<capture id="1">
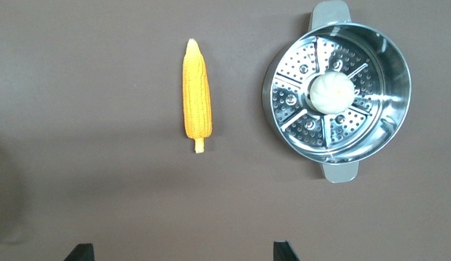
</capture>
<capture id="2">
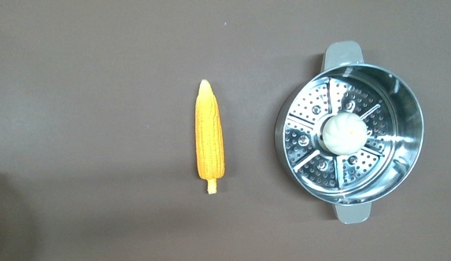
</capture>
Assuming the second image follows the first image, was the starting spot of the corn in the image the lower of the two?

no

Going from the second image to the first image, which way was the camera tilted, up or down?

down

